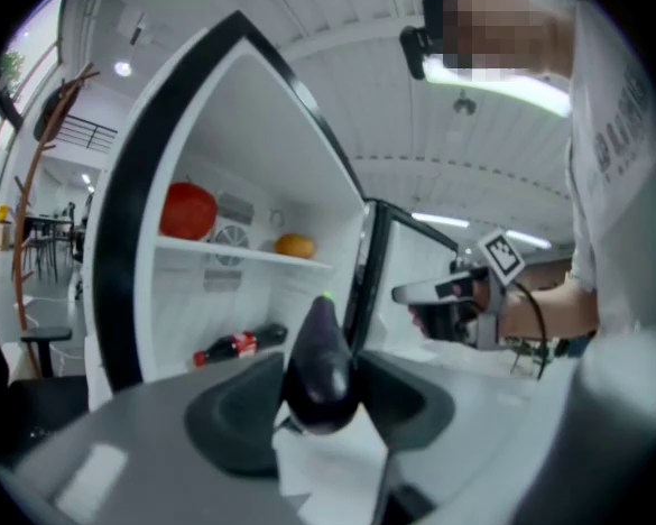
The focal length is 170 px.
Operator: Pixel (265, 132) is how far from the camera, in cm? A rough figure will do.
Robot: approximately 17 centimeters
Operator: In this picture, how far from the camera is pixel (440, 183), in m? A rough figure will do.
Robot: approximately 2.56 meters
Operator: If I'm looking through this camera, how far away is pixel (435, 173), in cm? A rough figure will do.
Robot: approximately 219 centimeters
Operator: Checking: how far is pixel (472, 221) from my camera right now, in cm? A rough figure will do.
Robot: approximately 349 centimeters
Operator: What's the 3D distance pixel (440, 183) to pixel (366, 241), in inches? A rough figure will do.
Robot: approximately 125 inches
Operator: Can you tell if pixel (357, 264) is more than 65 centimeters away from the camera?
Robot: no
